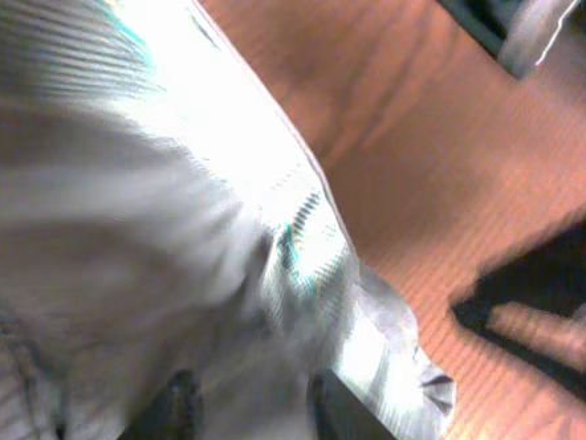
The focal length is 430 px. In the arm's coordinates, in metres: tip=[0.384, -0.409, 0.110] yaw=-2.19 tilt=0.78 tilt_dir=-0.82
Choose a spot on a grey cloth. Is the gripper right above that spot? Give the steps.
Grey cloth: pixel (88, 240)
Where the gripper would land: (204, 382)
Offset right in the image ≈ -0.059 m
Offset up in the image ≈ 0.064 m
Image right, in the arm's axes = (cos(yaw), sin(yaw)) = (cos(-2.19), sin(-2.19)) = (-0.580, -0.814)
Image up, in the arm's axes = (-sin(yaw), cos(yaw)) = (0.814, -0.580)
Move = offset right × image right + offset up × image up = -0.059 × (-0.580, -0.814) + 0.064 × (0.814, -0.580) = (0.086, 0.011) m
Goal = tip + move = (0.384, -0.409) + (0.086, 0.011) = (0.470, -0.398) m
Distance to move = √(0.086² + 0.011²) = 0.087 m
Lined up (within 0.02 m)? 0.087 ≥ 0.02, so no
